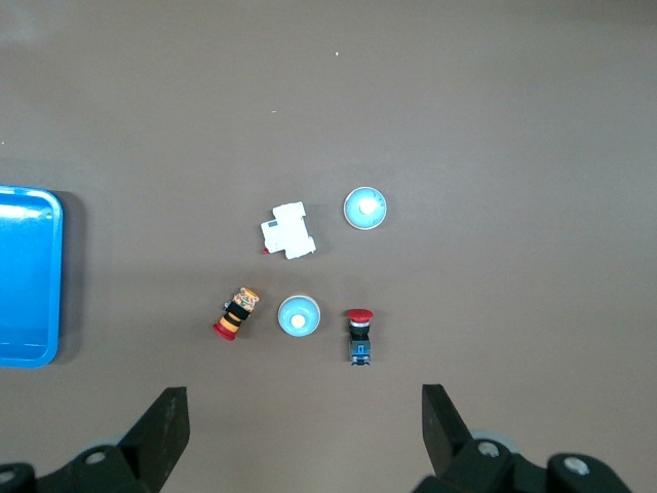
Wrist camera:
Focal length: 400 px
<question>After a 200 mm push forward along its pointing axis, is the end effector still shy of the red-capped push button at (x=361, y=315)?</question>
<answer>Yes.</answer>
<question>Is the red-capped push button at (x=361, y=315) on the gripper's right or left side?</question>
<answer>right</answer>
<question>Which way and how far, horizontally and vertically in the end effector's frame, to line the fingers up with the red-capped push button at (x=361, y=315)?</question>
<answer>Right by 61 mm and down by 89 mm.</answer>
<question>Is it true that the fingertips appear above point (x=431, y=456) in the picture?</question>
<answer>Yes.</answer>
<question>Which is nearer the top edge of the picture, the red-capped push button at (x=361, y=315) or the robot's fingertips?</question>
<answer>The red-capped push button at (x=361, y=315).</answer>
